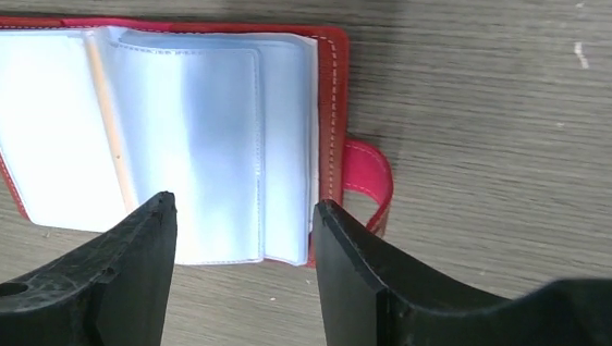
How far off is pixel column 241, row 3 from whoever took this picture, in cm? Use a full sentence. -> Along the camera's viewing axis, pixel column 241, row 3 is 14.8 centimeters out.
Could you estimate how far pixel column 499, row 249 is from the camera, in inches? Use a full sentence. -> The depth of pixel column 499, row 249 is 7.3 inches.
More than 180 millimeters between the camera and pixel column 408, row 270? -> no
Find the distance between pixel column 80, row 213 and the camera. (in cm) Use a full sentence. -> The distance from the camera to pixel column 80, row 213 is 20.6 centimeters.
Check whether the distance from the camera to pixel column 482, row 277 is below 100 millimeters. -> no
